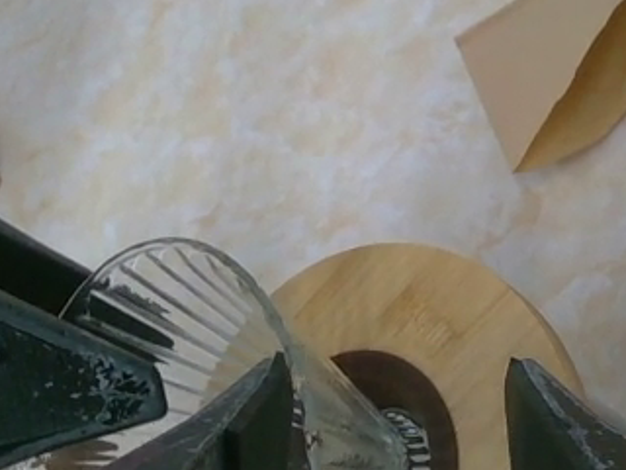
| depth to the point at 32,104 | 27.0 in |
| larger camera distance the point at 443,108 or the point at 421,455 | the point at 443,108 |
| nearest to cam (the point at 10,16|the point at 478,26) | the point at 478,26 |
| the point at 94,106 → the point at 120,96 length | 1.1 in |
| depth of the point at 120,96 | 23.7 in |
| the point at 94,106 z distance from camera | 24.4 in |
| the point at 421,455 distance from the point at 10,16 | 28.4 in |
